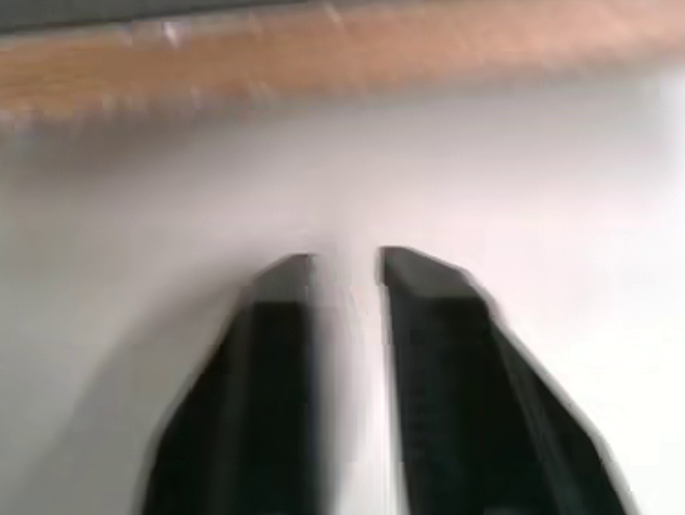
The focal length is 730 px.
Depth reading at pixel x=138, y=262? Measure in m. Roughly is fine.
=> 0.11 m
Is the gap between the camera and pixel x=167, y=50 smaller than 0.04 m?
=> no
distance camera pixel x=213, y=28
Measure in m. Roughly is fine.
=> 0.09 m
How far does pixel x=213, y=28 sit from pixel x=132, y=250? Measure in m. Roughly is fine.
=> 0.04 m
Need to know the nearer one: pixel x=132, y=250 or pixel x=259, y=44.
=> pixel x=259, y=44
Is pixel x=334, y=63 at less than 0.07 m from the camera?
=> no
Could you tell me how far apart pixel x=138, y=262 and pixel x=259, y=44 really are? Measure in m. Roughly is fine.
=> 0.04 m
